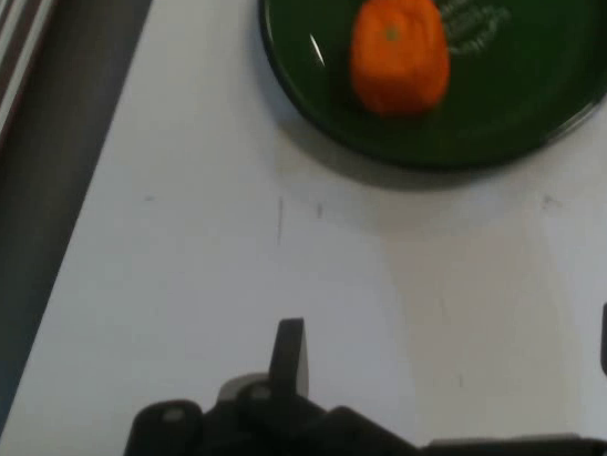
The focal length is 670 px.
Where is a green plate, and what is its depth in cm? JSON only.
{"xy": [548, 107], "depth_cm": 38.5}
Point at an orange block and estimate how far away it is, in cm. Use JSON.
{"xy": [401, 50], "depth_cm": 37.3}
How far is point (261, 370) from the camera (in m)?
0.380
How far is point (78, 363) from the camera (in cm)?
39.2
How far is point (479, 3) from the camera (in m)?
0.412
